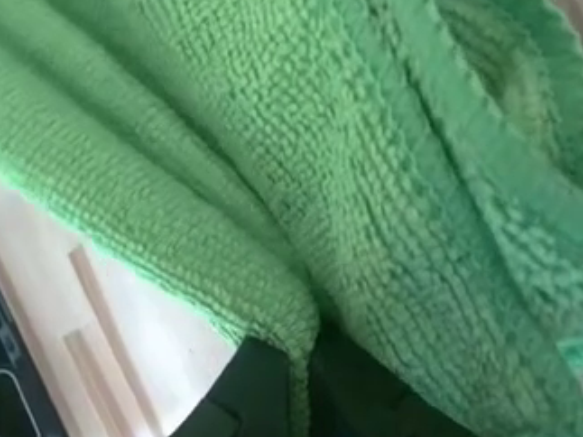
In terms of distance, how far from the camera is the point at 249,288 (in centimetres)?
10.0

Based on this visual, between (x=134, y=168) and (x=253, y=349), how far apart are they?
0.133 ft

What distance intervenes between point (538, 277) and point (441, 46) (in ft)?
0.123

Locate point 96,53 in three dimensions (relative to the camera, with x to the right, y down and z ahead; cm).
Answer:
(-3.9, -3.3, 11.6)

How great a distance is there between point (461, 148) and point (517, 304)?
0.025 meters

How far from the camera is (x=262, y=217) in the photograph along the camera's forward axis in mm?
110

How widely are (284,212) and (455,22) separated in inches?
1.66

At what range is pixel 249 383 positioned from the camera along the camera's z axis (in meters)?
0.077

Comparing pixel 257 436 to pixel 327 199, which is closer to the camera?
pixel 257 436

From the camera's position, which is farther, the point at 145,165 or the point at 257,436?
the point at 145,165

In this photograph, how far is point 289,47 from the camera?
0.102 metres

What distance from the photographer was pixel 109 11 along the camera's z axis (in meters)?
0.119

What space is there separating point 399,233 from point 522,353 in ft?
0.085

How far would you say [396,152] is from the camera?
0.094m

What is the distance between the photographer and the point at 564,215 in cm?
8.8

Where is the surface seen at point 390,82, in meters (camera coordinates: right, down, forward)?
(0.015, -0.021, 0.095)

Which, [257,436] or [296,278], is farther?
[296,278]

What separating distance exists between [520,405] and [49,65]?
0.105 m

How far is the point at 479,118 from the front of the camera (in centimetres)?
9.1

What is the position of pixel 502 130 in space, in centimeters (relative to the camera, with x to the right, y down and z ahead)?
(3.0, -1.3, 9.0)

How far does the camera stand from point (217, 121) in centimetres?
11.2
